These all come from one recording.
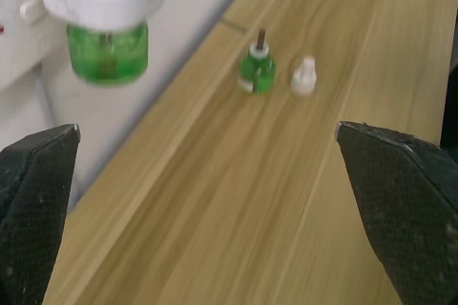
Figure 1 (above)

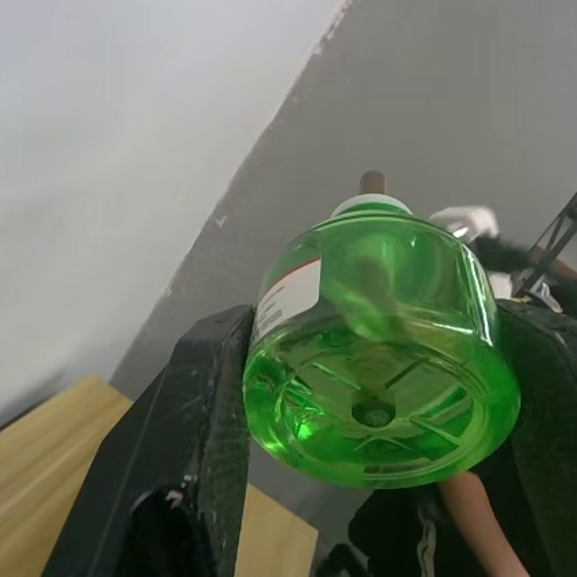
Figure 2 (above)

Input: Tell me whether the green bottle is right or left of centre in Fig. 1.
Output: Left.
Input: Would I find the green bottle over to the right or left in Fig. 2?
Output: Right.
